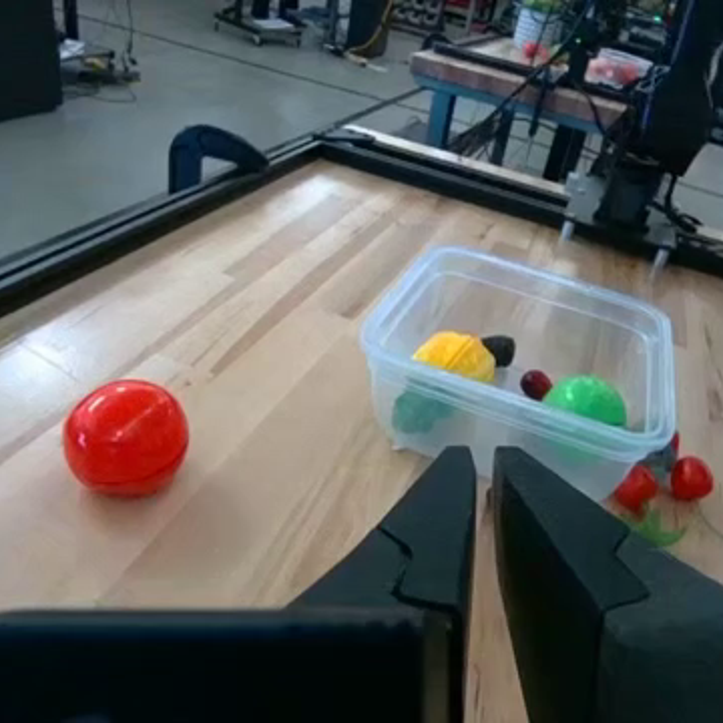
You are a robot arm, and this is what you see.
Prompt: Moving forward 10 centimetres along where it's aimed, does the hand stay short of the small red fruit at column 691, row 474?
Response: yes

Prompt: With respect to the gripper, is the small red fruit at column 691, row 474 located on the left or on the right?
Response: right

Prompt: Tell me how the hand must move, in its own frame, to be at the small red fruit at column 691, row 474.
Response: right: 13.7 centimetres; down: 13.1 centimetres; forward: 23.5 centimetres

